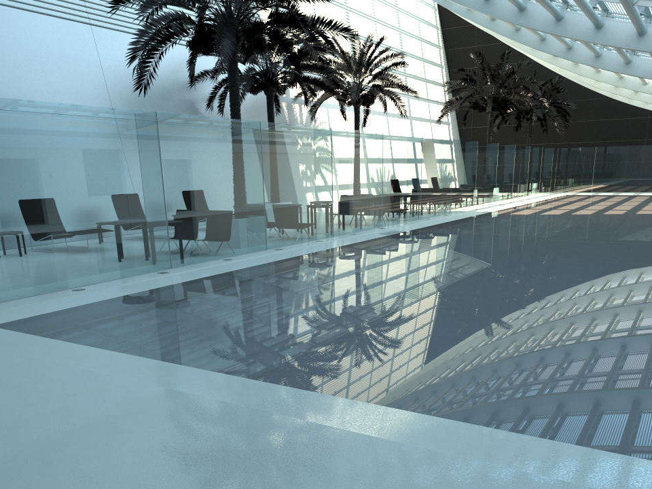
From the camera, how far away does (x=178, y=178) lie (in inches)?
431

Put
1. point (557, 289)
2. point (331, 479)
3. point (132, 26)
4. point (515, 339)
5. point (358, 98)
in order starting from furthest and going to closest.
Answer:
point (358, 98) > point (132, 26) > point (557, 289) > point (515, 339) > point (331, 479)

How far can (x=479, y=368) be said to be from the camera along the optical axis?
5076mm

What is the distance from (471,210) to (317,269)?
594 inches

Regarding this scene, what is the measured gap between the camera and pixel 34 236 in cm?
859

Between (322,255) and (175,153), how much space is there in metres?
3.56

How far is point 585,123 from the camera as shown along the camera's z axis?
38.2 m

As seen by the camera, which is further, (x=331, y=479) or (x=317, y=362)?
(x=317, y=362)

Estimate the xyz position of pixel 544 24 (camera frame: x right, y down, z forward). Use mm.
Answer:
(5315, -5262, 15579)

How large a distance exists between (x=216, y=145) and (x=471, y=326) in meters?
7.01

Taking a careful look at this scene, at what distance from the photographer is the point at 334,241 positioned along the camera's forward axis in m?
14.7

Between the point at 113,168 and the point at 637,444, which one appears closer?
the point at 637,444

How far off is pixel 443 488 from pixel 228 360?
293cm

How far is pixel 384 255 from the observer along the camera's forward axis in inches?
482

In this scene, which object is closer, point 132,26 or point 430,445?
point 430,445

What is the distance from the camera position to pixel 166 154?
10.7 m

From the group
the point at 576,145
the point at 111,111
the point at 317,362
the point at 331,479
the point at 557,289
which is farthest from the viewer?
the point at 576,145

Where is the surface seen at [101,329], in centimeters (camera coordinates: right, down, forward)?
(-257, 97, 672)

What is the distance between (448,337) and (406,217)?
13539 mm

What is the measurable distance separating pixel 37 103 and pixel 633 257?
10.3 metres

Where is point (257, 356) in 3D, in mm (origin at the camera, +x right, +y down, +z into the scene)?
(-654, 1059, 5574)

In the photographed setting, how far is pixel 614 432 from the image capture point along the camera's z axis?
3.73 m

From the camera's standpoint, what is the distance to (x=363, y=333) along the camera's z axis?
6.32 metres
